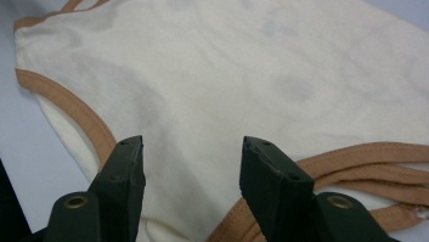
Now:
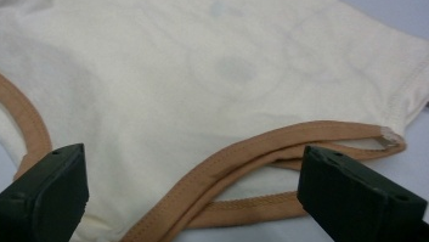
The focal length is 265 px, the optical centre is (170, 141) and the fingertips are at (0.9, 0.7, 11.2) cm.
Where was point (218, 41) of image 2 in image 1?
[273, 61]
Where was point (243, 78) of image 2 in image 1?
[301, 97]
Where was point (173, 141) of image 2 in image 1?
[235, 157]
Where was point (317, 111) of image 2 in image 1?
[380, 132]
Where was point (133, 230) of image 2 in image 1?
out of view
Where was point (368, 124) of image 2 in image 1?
out of view
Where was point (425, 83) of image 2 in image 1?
out of view
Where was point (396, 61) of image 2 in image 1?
out of view
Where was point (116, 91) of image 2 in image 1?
[178, 108]
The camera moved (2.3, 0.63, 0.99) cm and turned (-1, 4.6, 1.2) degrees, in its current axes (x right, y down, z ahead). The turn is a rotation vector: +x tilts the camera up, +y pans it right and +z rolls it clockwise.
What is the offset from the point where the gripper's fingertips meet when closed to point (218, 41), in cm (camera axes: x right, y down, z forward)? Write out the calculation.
Same point in image 1: (273, 61)
Lens distortion: small
Corrected for the turn = (273, 61) rotated by (1, -4.6, -1.2) degrees = (248, 56)
Shift in x = 248 - 218 = 30 px
Pixels from centre = 248 - 170 = 78 px
Depth = (focal length * move right - pixels from centre * move ahead) / shift = (265 * 2.3 - 78 * 0.99) / 30 = (609.5 - 77.22) / 30 = 532.28 / 30 = 17.7 cm
Right of the camera = (x - centre x) * depth / focal length = (218 - 170) * 17.7 / 265 = 3.2 cm
Down from the camera = (y - centre y) * depth / focal length = (41 - 141) * 17.7 / 265 = -6.7 cm
From the fingertips = (right, down, depth) - fingertips = (3.2, -6.7, 17.7) - (0.9, 0.7, 11.2) = (2.3, -7.4, 6.5) cm
Between the fingers? no
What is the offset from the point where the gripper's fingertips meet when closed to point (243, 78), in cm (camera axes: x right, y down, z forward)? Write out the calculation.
Same point in image 1: (301, 97)
Lens distortion: small
Corrected for the turn = (301, 97) rotated by (1, -4.6, -1.2) degrees = (275, 91)
Shift in x = 275 - 243 = 32 px
Pixels from centre = 275 - 170 = 105 px
Depth = (focal length * move right - pixels from centre * move ahead) / shift = (265 * 2.3 - 105 * 0.99) / 32 = (609.5 - 103.95) / 32 = 505.55 / 32 = 15.8 cm
Right of the camera = (x - centre x) * depth / focal length = (243 - 170) * 15.8 / 265 = 4.4 cm
Down from the camera = (y - centre y) * depth / focal length = (78 - 141) * 15.8 / 265 = -3.8 cm
From the fingertips = (right, down, depth) - fingertips = (4.4, -3.8, 15.8) - (0.9, 0.7, 11.2) = (3.5, -4.5, 4.6) cm
Between the fingers? no
